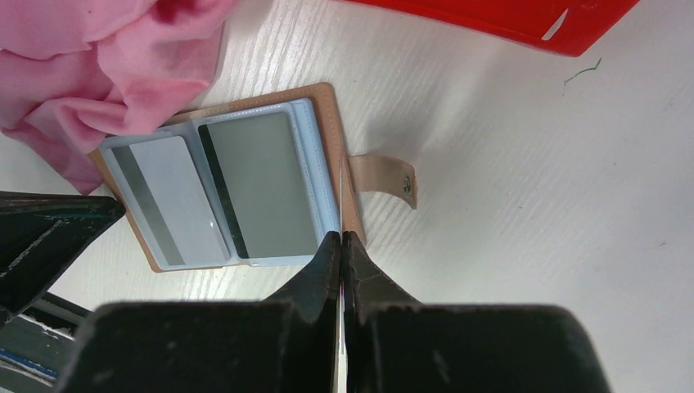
Estimate how far from the lens the grey credit card at <249, 142> is.
A: 36 cm
B: 20 cm
Answer: B
What is the true length of the grey credit card at <249, 142>, not its size in pixels?
A: 1 cm
B: 2 cm
C: 8 cm
D: 4 cm
Answer: C
Depth of the pink cloth at <109, 60> from the viewer?
A: 17 cm
B: 6 cm
C: 3 cm
D: 10 cm
Answer: A
What distance separates the pink cloth at <109, 60> from the grey credit card at <249, 142>?
A: 2 cm
B: 5 cm
C: 3 cm
D: 8 cm
Answer: D
